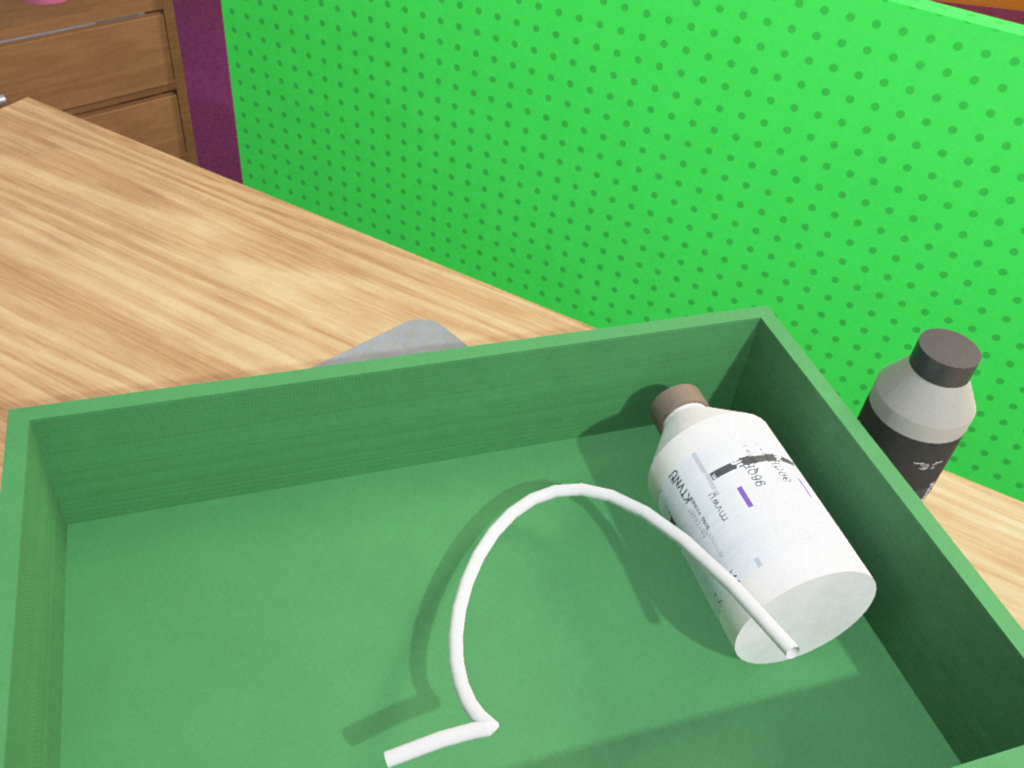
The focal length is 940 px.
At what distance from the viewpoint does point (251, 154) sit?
1.036 m

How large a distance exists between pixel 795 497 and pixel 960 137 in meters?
0.383

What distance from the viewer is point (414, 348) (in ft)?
1.907

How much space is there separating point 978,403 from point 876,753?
0.458 m

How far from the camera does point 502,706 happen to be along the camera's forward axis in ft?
1.344

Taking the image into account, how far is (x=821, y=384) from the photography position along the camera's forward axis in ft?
1.555

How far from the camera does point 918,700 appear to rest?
429 millimetres

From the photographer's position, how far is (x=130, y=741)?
0.384 meters

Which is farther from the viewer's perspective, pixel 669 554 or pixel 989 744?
pixel 669 554

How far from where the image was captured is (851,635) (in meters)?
0.452

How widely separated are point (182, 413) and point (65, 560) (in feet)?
0.297

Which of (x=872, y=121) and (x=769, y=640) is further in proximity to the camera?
(x=872, y=121)

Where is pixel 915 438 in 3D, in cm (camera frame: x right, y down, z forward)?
(20.1, 2.7, 47.1)

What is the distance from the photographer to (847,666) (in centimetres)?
43.9

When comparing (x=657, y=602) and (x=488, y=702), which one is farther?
(x=657, y=602)

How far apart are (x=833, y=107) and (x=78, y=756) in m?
0.631

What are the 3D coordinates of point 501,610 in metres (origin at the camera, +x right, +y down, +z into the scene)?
(-0.005, 0.107, 0.445)
